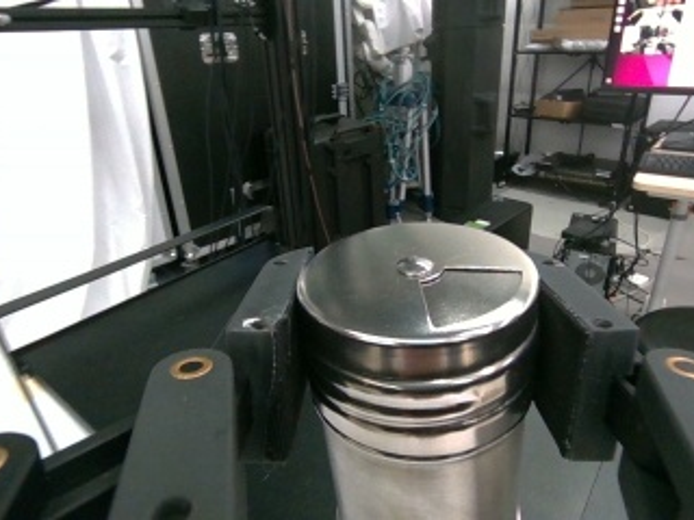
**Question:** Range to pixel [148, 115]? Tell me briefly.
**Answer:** Depth: 1.74 metres.

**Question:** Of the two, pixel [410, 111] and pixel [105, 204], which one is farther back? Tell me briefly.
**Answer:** pixel [410, 111]

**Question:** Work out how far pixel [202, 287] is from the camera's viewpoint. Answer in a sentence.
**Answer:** Its depth is about 0.36 metres.

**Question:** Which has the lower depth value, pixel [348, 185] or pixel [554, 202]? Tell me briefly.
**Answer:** Closer: pixel [348, 185]

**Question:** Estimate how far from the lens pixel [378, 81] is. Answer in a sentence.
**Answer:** The camera is 2.44 metres from pixel [378, 81].

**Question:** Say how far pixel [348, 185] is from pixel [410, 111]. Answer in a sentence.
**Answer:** That's roughly 0.53 metres.

